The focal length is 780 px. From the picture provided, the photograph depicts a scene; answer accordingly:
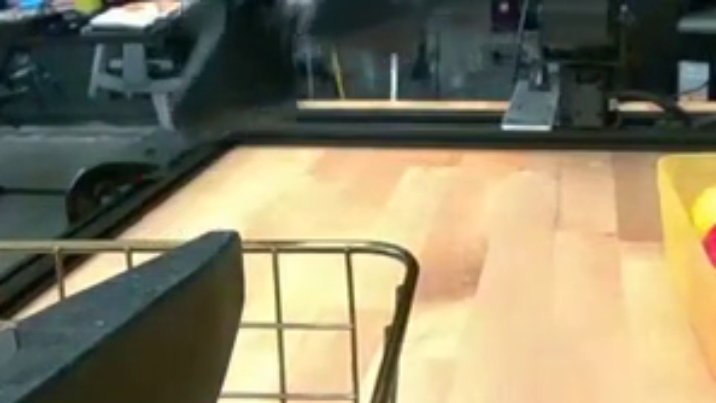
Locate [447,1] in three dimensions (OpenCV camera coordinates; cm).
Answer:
(3.0, -6.7, 25.4)

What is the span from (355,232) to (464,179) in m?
0.132

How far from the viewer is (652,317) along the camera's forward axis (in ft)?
1.484

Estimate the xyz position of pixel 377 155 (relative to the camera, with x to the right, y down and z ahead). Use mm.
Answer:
(21, -46, 771)

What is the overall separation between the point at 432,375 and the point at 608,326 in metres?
0.109

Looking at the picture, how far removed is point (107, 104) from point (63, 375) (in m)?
3.612

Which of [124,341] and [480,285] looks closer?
[124,341]

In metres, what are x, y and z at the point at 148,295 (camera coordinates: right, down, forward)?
(-0.021, 0.009, 0.085)

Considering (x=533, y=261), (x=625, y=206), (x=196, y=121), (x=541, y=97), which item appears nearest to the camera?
(x=196, y=121)

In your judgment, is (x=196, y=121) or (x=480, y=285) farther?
(x=480, y=285)

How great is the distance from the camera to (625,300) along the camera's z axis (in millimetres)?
473

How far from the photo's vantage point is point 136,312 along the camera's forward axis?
0.266ft

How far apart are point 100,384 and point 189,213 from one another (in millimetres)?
606

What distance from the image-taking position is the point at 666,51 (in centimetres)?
105.7

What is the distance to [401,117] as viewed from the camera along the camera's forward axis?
84.4cm

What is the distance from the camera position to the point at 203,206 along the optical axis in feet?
2.248

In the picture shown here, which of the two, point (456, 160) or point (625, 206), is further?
point (456, 160)

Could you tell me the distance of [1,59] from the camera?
140.96 inches

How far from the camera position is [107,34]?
205.6 cm

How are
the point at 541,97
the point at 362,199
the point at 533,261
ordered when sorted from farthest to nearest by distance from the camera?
1. the point at 541,97
2. the point at 362,199
3. the point at 533,261

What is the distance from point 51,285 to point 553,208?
14.48 inches

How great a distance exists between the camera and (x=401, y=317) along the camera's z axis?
0.823ft
